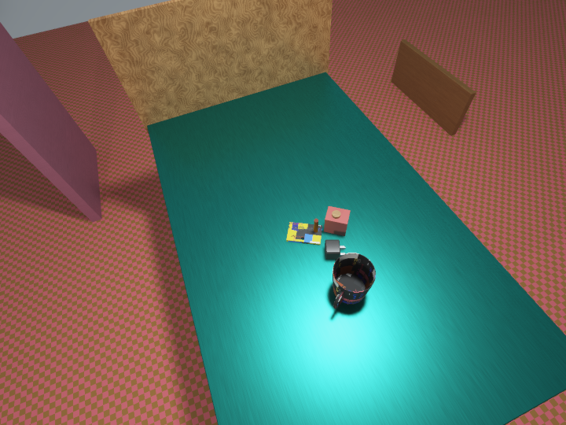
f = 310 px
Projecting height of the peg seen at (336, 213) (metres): 0.007 m
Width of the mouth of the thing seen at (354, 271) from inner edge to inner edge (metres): 0.098 m
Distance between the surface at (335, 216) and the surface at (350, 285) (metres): 0.188 m
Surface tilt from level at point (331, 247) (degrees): 1 degree
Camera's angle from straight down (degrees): 35 degrees
